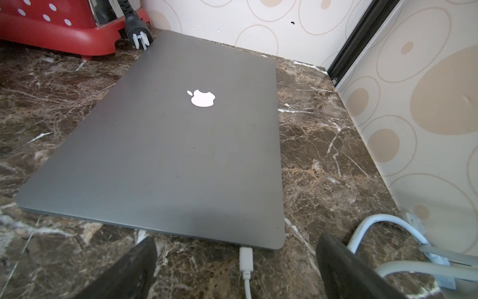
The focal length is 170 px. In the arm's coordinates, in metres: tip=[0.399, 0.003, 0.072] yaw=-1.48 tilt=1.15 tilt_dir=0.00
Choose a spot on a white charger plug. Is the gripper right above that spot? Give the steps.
White charger plug: at (246, 255)
Where the gripper would land: (223, 259)
Offset right in the image ≈ 0.016 m
Offset up in the image ≈ 0.003 m
Image right, in the arm's axes = (cos(yaw), sin(yaw)) = (cos(-1.48), sin(-1.48)) = (0.091, -0.996)
Image up, in the arm's axes = (-sin(yaw), cos(yaw)) = (0.996, 0.091)
Move = offset right * image right + offset up * image up = 0.016 * (0.091, -0.996) + 0.003 * (0.996, 0.091) = (0.004, -0.016) m
New position = tip + move = (0.399, 0.003) + (0.004, -0.016) = (0.403, -0.013) m
Distance to move = sqrt(0.004^2 + (-0.016)^2) = 0.016 m
Lined up (within 0.02 m)? 0.016 < 0.02, so yes
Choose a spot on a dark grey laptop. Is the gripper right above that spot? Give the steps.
Dark grey laptop: at (167, 145)
Where the gripper would land: (223, 259)
Offset right in the image ≈ -0.066 m
Offset up in the image ≈ 0.090 m
Image right, in the arm's axes = (cos(yaw), sin(yaw)) = (cos(-1.48), sin(-1.48)) = (0.091, -0.996)
Image up, in the arm's axes = (-sin(yaw), cos(yaw)) = (0.996, 0.091)
Move = offset right * image right + offset up * image up = -0.066 * (0.091, -0.996) + 0.090 * (0.996, 0.091) = (0.084, 0.074) m
New position = tip + move = (0.399, 0.003) + (0.084, 0.074) = (0.483, 0.077) m
Distance to move = sqrt(0.084^2 + 0.074^2) = 0.112 m
Lined up (within 0.02 m)? 0.112 >= 0.02, so no
